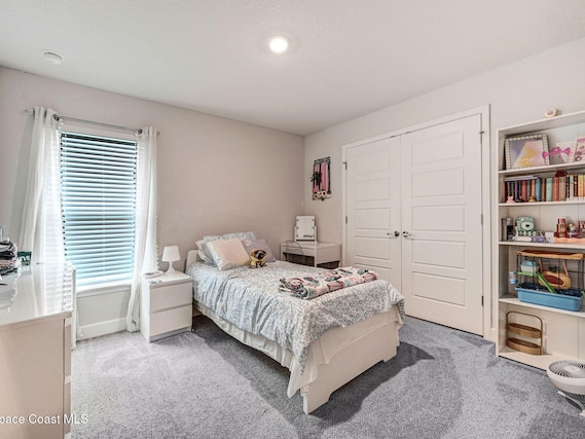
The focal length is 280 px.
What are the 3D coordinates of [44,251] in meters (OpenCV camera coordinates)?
(-2.33, 0.30, 2.49)

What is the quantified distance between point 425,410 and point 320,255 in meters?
2.30

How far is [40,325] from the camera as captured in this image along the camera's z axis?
3.46 ft

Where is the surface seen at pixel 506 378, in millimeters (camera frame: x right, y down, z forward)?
(1595, 1196, 2188)

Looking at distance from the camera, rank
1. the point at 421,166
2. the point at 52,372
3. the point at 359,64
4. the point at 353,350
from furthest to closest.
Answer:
the point at 421,166 → the point at 359,64 → the point at 353,350 → the point at 52,372

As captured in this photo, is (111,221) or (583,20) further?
(111,221)

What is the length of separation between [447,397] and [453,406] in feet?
0.30

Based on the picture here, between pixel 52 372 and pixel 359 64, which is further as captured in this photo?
pixel 359 64

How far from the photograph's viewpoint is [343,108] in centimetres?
361

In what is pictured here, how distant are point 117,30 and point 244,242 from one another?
2341mm

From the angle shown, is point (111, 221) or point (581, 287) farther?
point (111, 221)

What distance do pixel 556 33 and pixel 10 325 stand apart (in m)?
3.83

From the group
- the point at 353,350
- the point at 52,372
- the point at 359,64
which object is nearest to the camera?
the point at 52,372

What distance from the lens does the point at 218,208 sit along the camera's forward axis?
12.3 ft

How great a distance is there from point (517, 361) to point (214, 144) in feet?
12.7

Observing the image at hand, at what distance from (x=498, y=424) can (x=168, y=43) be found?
343cm

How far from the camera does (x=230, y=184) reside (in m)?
3.87

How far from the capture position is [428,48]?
2372 millimetres

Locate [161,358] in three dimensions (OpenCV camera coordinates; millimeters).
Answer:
(-1155, 1221, 2391)

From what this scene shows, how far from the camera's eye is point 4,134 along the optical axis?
240 cm

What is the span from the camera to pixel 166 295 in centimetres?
278

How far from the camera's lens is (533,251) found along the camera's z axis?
257 centimetres

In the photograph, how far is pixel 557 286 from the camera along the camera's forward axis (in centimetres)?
238
